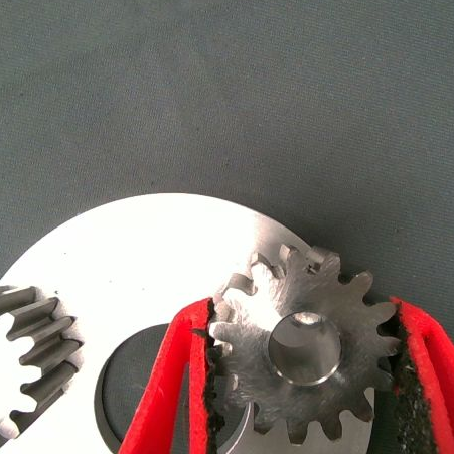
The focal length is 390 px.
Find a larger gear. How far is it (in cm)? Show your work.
Pixel: (306, 373)
Edges: (287, 430), (319, 248)
Apparent size = sqrt((319 - 287)^2 + (430 - 248)^2) = 185 px
Actual size ≈ 3.8 cm
Distance = focal length * actual size / apparent size = 390 * 3.8 / 185 = 8.0 cm
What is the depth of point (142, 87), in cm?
14.3
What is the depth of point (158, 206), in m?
0.135
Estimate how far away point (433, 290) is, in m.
0.149
